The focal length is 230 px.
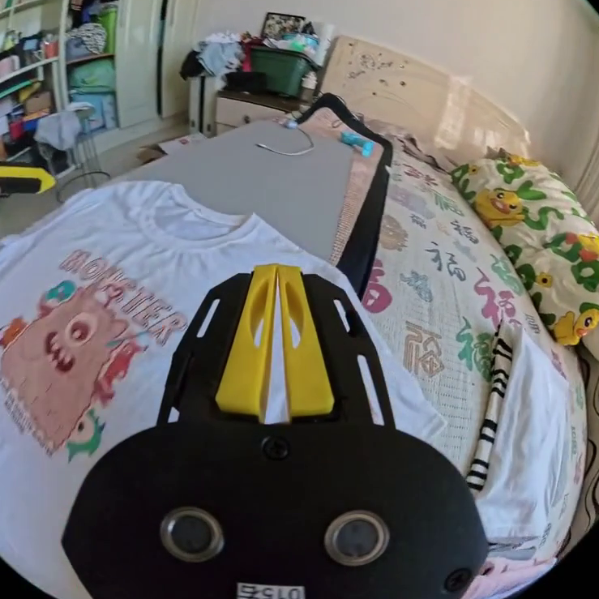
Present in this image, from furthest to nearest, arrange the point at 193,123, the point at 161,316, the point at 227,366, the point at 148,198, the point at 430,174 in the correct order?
the point at 193,123 > the point at 430,174 > the point at 148,198 > the point at 161,316 > the point at 227,366

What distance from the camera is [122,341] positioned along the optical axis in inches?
8.16

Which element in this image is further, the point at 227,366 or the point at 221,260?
the point at 221,260

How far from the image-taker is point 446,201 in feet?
2.543

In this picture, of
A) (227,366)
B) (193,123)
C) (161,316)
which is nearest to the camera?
(227,366)

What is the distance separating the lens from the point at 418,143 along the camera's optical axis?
3.514ft

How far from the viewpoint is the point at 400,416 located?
0.254 metres

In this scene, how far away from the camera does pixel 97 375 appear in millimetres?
177

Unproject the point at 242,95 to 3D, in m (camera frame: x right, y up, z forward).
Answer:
(-0.358, 1.352, 1.095)

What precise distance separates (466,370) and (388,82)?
5.990 feet

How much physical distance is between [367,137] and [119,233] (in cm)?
128.8

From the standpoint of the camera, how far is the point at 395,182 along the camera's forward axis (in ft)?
2.394

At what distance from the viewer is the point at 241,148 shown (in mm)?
572

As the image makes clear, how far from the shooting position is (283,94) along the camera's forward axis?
1172mm

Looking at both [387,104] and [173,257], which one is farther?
[387,104]

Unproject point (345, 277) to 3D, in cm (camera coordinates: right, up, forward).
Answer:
(7.4, 3.4, 35.7)

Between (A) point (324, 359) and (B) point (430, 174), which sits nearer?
(A) point (324, 359)

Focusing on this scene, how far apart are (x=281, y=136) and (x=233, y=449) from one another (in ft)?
3.109

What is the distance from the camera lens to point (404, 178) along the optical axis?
795mm

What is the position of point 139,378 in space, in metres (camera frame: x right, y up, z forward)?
(-0.163, -0.087, 0.195)

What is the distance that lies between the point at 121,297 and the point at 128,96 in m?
2.272

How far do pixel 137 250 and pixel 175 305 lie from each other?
0.117 meters

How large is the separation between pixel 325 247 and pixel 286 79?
5.046 feet
